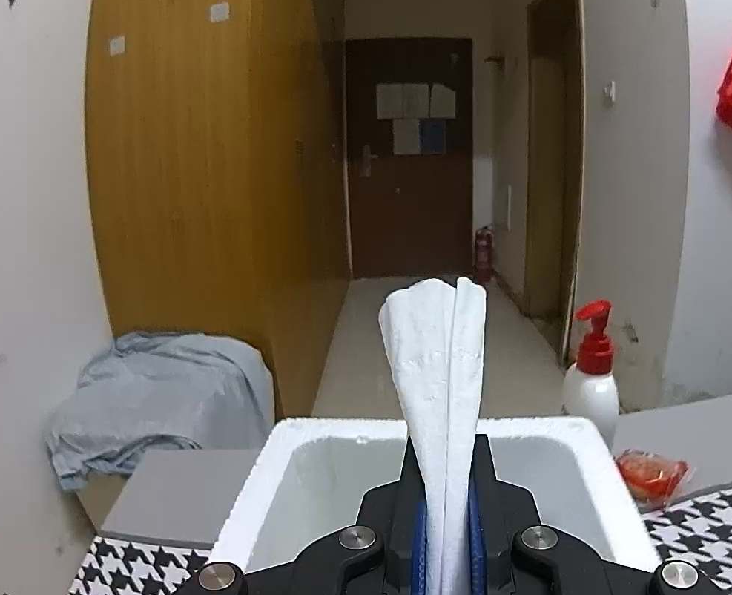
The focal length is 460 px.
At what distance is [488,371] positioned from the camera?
86.34 inches

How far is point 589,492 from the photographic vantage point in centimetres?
17.2

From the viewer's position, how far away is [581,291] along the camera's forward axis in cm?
196.6

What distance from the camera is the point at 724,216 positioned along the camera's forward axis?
1.081 m

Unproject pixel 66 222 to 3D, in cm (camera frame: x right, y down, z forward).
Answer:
(-92.8, -24.1, 116.9)

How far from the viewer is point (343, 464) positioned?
24.4 cm

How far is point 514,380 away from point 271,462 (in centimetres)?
204.6

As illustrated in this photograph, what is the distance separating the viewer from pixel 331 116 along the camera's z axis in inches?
115.00

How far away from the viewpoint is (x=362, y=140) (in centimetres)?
362.5

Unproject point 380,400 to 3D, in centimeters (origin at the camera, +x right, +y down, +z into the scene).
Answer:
(5.9, 46.6, 203.5)

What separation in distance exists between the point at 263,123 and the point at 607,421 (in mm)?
1343

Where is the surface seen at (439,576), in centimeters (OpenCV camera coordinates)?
(1.4, 6.2, 8.8)

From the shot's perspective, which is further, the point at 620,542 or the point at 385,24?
the point at 385,24

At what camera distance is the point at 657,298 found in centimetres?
129.6

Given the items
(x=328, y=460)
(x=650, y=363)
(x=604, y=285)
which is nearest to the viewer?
(x=328, y=460)

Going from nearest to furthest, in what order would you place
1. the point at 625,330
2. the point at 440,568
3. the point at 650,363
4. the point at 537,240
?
the point at 440,568 → the point at 650,363 → the point at 625,330 → the point at 537,240

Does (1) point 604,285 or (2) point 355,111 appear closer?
(1) point 604,285

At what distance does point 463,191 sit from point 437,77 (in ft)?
3.268

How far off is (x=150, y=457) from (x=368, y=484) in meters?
0.370

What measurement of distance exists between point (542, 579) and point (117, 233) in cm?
153.3

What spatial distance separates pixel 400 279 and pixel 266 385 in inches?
102.95

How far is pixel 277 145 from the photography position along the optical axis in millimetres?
1545

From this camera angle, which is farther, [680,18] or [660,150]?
[660,150]
